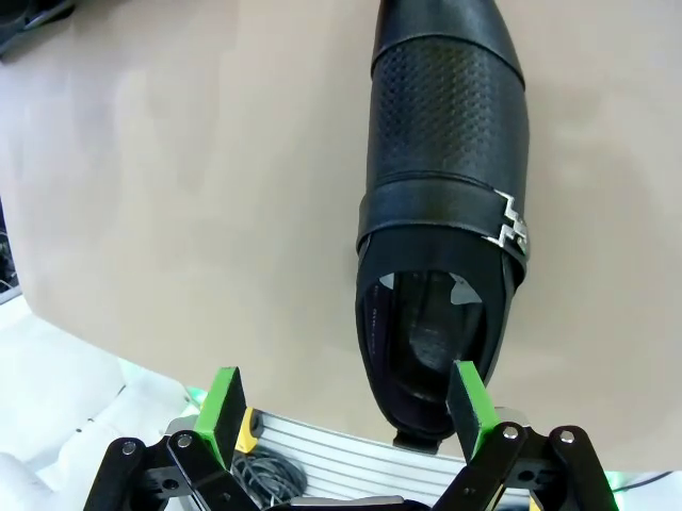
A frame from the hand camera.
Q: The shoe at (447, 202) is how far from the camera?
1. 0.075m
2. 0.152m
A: 2
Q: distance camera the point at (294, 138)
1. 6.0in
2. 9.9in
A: 2
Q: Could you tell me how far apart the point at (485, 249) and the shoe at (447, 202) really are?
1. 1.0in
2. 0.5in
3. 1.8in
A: 1
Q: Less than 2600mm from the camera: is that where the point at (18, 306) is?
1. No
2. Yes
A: 2
